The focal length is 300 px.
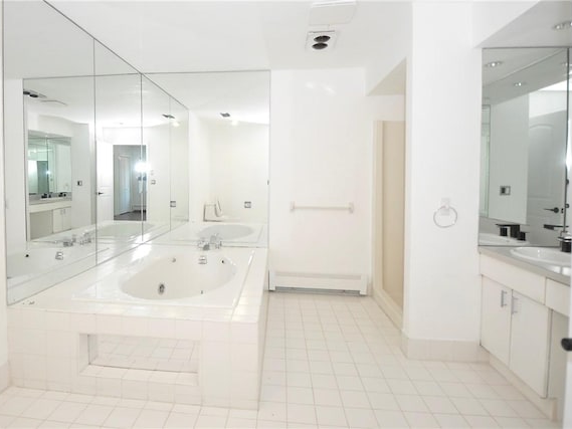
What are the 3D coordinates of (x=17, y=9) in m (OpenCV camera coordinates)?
(-1.52, -1.16, 1.67)

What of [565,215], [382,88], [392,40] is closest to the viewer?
[565,215]

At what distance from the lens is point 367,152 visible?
10.8ft

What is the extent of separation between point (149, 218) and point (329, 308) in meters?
2.03

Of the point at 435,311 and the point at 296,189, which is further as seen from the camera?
the point at 296,189

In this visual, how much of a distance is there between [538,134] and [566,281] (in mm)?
1201

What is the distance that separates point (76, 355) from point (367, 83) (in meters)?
3.30

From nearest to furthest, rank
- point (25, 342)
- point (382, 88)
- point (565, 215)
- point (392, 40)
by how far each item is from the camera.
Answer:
point (25, 342), point (565, 215), point (392, 40), point (382, 88)

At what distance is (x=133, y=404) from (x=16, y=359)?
28.3 inches

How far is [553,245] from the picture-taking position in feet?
6.69

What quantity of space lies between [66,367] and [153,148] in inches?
81.1

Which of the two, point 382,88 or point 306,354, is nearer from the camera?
point 306,354

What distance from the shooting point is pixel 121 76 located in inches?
106

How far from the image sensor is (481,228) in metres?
2.07

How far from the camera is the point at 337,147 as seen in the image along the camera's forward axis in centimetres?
331

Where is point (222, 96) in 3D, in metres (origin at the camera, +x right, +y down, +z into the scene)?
(-0.69, -1.28, 3.25)

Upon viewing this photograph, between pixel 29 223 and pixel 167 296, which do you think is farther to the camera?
pixel 167 296

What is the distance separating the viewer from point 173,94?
3177 millimetres

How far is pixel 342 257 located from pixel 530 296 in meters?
1.84

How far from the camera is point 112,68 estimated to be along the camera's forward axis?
256 cm

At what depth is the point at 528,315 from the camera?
1.65 m

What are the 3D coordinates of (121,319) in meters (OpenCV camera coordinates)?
(-0.88, 0.56, 1.58)

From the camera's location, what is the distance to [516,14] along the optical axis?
166 cm
